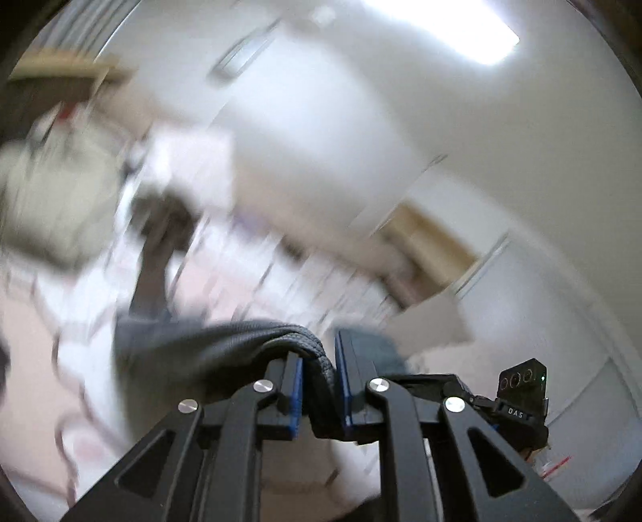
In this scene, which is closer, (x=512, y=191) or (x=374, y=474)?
(x=374, y=474)

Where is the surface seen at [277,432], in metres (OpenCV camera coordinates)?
(-0.013, 0.052, 0.069)

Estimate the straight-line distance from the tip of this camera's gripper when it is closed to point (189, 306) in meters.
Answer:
0.50

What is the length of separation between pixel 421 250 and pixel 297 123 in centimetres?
132.8

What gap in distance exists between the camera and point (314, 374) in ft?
0.35

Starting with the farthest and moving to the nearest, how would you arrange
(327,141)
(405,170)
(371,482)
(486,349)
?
(405,170) > (327,141) > (486,349) > (371,482)

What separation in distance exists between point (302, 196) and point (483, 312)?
1.29 metres

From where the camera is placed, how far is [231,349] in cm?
12.2

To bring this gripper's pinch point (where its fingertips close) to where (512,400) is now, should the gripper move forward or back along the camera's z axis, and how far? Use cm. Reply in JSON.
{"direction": "forward", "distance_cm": 8.4}

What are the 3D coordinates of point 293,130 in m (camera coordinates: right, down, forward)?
(-0.138, -0.803, 1.200)

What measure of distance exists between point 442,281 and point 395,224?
656 mm

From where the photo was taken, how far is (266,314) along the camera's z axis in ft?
2.37

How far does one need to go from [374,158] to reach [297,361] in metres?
1.66

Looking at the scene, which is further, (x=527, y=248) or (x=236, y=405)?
(x=527, y=248)

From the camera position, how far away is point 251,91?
973 mm

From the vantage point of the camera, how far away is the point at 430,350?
3.468 feet

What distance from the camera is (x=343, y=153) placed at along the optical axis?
1.40 meters

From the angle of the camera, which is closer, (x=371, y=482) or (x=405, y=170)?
(x=371, y=482)

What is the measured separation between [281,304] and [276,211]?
548 mm

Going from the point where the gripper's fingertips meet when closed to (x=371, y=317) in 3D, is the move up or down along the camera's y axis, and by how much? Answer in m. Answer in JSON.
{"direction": "down", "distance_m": 0.187}

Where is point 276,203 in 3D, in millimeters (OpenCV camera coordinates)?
(-216, -366, 1217)

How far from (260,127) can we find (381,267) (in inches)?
47.08

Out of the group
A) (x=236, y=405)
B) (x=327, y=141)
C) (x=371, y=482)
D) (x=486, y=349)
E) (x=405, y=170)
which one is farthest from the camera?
(x=405, y=170)

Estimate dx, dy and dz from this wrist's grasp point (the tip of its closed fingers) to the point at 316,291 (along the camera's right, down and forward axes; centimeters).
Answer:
(-1.0, 3.7, 95.4)

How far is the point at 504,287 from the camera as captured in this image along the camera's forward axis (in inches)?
42.89

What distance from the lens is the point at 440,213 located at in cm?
149.9

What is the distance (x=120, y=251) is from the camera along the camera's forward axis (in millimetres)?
466
